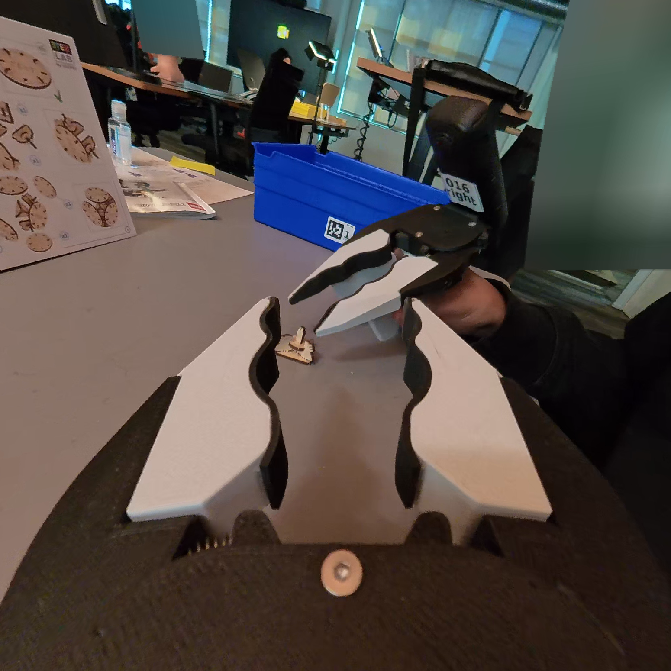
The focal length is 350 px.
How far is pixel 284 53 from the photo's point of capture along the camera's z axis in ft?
6.846

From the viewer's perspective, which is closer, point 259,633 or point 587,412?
point 259,633

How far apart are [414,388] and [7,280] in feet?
1.044

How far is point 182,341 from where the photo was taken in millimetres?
263

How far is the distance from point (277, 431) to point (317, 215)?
44.7 cm

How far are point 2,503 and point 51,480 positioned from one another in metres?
0.017

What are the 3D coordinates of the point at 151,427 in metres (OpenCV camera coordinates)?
(-0.040, 0.021, 0.079)

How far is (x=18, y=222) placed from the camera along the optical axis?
0.930 feet

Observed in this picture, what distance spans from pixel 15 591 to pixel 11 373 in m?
0.200

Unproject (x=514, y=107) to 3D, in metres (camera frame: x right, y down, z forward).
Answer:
(0.714, -0.907, 1.363)

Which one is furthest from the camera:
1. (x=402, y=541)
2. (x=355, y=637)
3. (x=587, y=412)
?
(x=587, y=412)

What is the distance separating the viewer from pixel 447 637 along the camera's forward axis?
44mm

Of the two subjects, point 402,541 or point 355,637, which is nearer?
point 355,637

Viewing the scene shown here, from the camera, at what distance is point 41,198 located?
29.7cm

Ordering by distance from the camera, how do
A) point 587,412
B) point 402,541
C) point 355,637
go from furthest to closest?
point 587,412, point 402,541, point 355,637

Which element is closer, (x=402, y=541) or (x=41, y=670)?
(x=41, y=670)

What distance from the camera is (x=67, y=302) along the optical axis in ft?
0.877

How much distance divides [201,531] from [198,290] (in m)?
0.294

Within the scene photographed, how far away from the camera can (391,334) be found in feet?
0.934

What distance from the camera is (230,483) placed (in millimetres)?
67

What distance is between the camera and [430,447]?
73 mm

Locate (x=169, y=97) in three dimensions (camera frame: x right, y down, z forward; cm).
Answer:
(-105.6, -152.2, 227.8)

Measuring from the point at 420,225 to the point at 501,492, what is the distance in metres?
0.257
